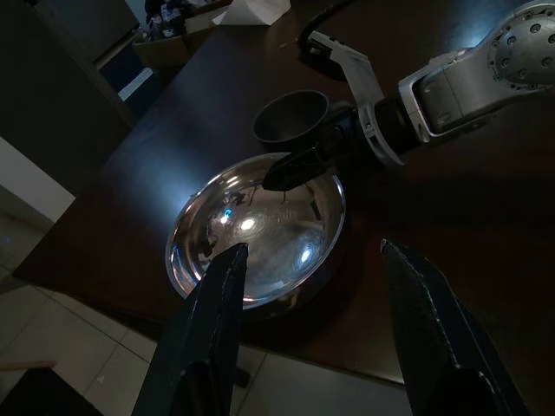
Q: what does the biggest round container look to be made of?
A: shiny metal
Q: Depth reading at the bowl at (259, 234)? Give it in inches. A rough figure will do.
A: 15 inches.
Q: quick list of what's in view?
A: A large shiny bowl, a smaller dark bowl, a robot arm with a gripper, two gripper fingers in the foreground, a dark table and a tiled floor.
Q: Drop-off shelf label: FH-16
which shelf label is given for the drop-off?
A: FH-16
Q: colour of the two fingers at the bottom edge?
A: black
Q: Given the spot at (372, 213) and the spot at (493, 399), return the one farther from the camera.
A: The spot at (372, 213), I'd say.
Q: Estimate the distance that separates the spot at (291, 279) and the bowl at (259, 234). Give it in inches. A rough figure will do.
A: 3 inches
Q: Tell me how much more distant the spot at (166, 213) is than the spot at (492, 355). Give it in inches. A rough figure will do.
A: Around 16 inches deeper.
